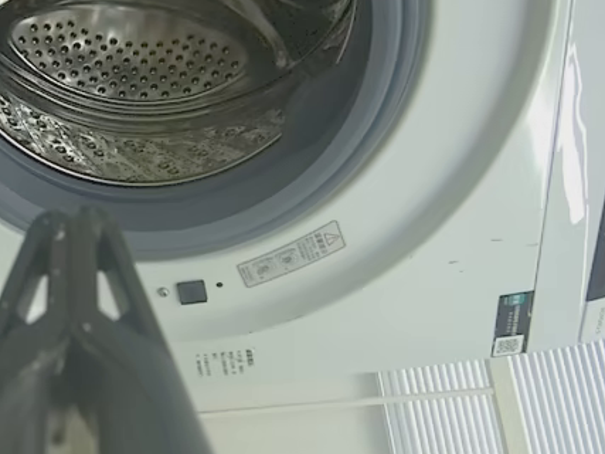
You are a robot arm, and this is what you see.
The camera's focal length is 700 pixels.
Prompt: Looking at this photo, is the spot at pixel (x=252, y=58) or the spot at pixel (x=362, y=439) farther from where the picture was taken?
(A) the spot at pixel (x=252, y=58)
(B) the spot at pixel (x=362, y=439)
Response: (B) the spot at pixel (x=362, y=439)

Prompt: What is the distance between the camera and the spot at pixel (x=396, y=312)?
(A) 34.3 centimetres
(B) 57.9 centimetres
Response: (B) 57.9 centimetres

Prompt: How far is the spot at pixel (x=370, y=153) from where the picture was taken?
(A) 29.2 centimetres
(B) 50.5 centimetres
Response: (B) 50.5 centimetres

Prompt: Is the spot at pixel (x=238, y=41) more in the foreground than the spot at pixel (x=415, y=68)?
(A) Yes
(B) No
Response: (B) No

Prompt: Please tell me the depth of the spot at pixel (x=281, y=342) as seen from the camera.
(A) 58.1 centimetres
(B) 111.7 centimetres
Response: (A) 58.1 centimetres

Prompt: What distance is there between the spot at pixel (x=415, y=68) and the spot at pixel (x=281, y=342)?
(A) 41.7 centimetres
(B) 23.8 centimetres
Response: (B) 23.8 centimetres

Prompt: how far away is the spot at pixel (x=396, y=312) from the spot at pixel (x=238, y=41)
(A) 9.4 centimetres
(B) 4.5 centimetres
(C) 20.0 centimetres
(D) 42.3 centimetres
Response: (D) 42.3 centimetres

